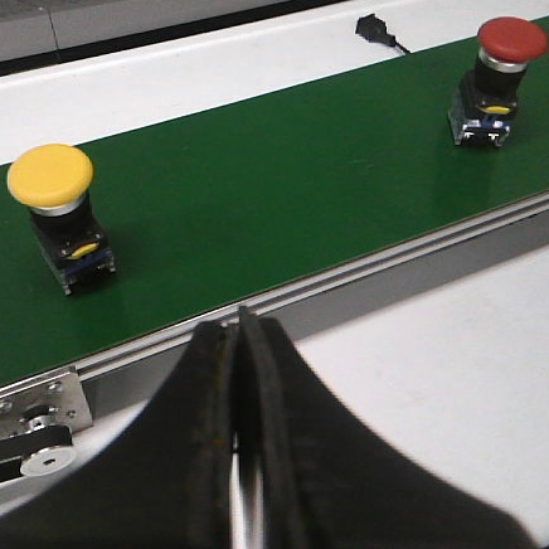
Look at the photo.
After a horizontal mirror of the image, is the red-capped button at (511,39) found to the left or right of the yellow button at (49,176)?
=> left
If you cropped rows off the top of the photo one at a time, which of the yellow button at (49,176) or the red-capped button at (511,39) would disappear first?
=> the red-capped button
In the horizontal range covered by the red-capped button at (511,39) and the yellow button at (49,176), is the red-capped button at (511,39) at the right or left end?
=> right
